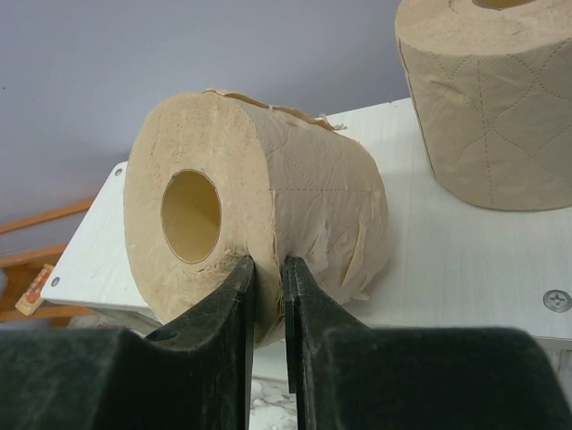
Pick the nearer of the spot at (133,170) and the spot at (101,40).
I'd say the spot at (133,170).

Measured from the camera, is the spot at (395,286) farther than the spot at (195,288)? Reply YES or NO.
YES.

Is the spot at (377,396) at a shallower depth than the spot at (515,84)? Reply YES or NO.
YES.

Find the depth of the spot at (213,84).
About 39.6 cm from the camera.

